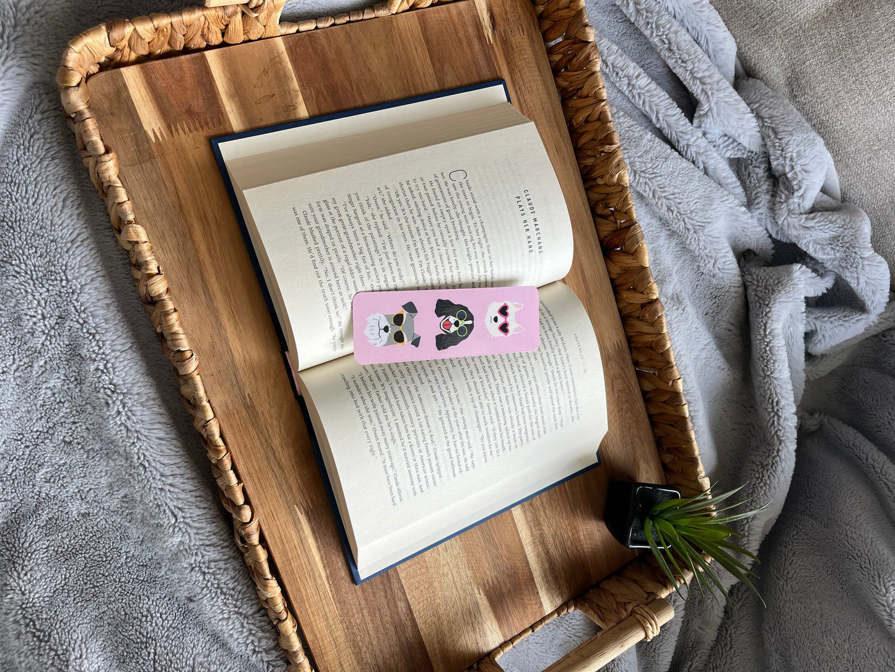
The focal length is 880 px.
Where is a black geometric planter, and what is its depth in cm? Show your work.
Pixel: (633, 510)
Edge pixels: (614, 536), (651, 484)
Apparent span = sqrt((651 - 614)^2 + (536 - 484)^2) = 64 px
True span: about 5.4 cm
Depth = focal length * true span / apparent span = 880 * 5.4 / 64 = 74.2 cm
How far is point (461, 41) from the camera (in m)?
0.732
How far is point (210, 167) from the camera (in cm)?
63.6
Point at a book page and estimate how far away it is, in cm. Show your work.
Pixel: (410, 230)
Edge pixels: (270, 265), (560, 190)
Apparent span = sqrt((560 - 270)^2 + (265 - 190)^2) = 300 px
True span: about 22.3 cm
Depth = focal length * true span / apparent span = 880 * 22.3 / 300 = 65.4 cm
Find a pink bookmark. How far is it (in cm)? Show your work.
Pixel: (444, 323)
Edge pixels: (354, 330), (537, 317)
Apparent span = sqrt((537 - 354)^2 + (330 - 317)^2) = 183 px
True span: about 13.8 cm
Depth = focal length * true span / apparent span = 880 * 13.8 / 183 = 66.4 cm
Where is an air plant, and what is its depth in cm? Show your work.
Pixel: (698, 539)
Edge pixels: (650, 510), (764, 601)
Apparent span = sqrt((764 - 650)^2 + (601 - 510)^2) = 146 px
True span: about 12.3 cm
Depth = focal length * true span / apparent span = 880 * 12.3 / 146 = 74.1 cm
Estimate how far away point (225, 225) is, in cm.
63.7
